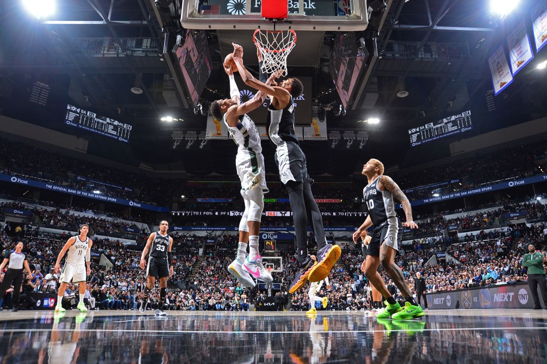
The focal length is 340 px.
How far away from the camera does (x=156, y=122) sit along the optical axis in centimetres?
2450

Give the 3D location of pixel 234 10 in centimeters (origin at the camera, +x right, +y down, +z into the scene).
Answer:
(-64, -283, 557)

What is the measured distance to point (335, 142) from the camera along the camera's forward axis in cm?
2372

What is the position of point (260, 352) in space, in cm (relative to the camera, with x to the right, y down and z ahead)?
(-7, 92, 183)

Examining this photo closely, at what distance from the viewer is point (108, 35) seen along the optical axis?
15555mm

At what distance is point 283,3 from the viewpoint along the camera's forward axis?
5168 millimetres

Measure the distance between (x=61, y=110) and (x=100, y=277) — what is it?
12.9m

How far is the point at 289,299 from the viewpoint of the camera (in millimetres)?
18266

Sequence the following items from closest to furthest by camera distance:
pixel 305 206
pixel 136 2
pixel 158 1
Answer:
pixel 305 206
pixel 158 1
pixel 136 2

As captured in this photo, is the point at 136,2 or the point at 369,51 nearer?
the point at 369,51

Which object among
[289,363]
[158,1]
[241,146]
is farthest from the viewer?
[158,1]

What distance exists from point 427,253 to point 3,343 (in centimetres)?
2791

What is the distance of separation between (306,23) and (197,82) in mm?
8063

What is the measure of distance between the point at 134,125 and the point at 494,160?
29404mm

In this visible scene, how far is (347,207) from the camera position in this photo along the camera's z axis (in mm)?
33656

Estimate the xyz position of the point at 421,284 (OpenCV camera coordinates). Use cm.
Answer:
(588, 410, 1351)

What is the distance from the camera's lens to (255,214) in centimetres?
443

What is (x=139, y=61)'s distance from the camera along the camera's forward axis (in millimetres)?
14086

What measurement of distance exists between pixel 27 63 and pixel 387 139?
2385 centimetres

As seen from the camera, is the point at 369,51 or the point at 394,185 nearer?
the point at 394,185

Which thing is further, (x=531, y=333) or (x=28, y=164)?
(x=28, y=164)

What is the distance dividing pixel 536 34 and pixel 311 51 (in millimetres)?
7121

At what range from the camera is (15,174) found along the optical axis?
24969 millimetres
